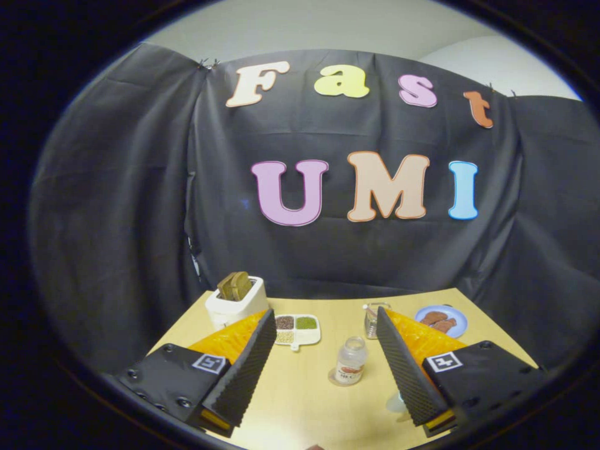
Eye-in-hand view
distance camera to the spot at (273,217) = 82.9 centimeters
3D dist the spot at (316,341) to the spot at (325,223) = 50.4 centimeters
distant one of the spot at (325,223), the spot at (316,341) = the spot at (325,223)
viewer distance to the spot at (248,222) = 84.5 centimeters
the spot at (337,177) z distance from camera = 76.2 centimeters
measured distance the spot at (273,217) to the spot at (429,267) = 73.8 centimeters
